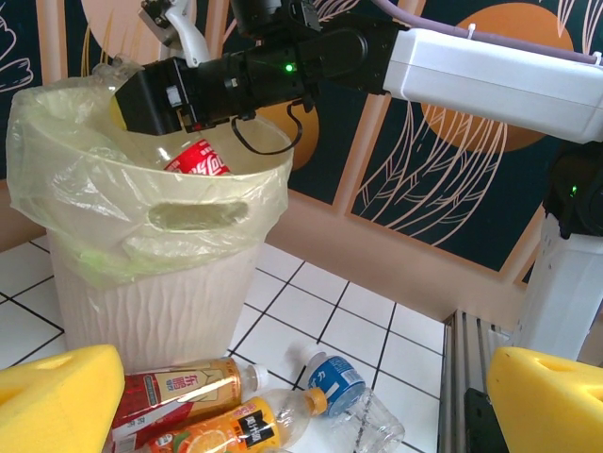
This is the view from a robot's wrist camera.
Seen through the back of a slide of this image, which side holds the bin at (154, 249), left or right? right
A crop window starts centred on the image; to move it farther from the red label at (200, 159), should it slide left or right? right
